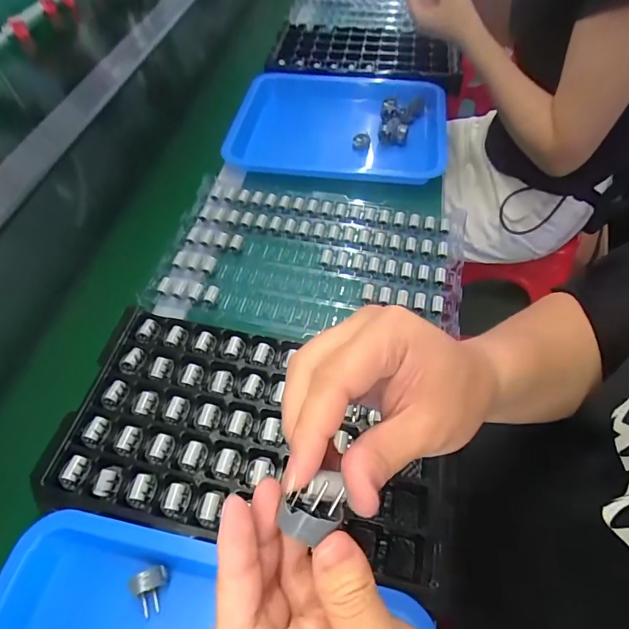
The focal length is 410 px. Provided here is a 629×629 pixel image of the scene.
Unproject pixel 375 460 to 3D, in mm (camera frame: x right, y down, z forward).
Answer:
(27, 65, 182)

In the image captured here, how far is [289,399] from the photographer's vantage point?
0.650 ft

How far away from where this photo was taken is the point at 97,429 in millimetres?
381

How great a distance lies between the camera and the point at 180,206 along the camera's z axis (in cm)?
175.3

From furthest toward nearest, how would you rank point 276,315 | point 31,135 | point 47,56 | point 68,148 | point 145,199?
1. point 145,199
2. point 68,148
3. point 31,135
4. point 47,56
5. point 276,315

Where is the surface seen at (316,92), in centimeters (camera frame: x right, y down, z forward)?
(0.3, -40.7, 74.5)

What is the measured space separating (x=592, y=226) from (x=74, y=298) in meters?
1.602

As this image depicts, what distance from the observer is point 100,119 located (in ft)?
4.720

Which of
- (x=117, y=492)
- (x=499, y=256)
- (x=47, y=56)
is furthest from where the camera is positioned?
(x=47, y=56)

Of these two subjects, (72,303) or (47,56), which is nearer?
(47,56)

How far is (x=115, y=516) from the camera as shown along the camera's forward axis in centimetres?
33.3

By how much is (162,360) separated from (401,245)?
1.051 ft

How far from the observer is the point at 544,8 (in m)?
0.511

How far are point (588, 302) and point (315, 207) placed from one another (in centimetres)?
34.7

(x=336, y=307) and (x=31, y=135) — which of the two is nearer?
(x=336, y=307)

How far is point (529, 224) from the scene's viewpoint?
742 mm

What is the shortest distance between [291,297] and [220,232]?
0.141 m

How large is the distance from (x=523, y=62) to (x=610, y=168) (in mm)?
255

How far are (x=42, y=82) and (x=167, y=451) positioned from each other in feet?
4.143

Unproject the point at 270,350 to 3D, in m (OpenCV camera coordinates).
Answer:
(-0.047, 0.038, 0.433)

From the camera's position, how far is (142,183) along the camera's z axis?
5.453 ft

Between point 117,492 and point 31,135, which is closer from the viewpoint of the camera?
point 117,492

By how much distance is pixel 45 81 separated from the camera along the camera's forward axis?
1.150 metres
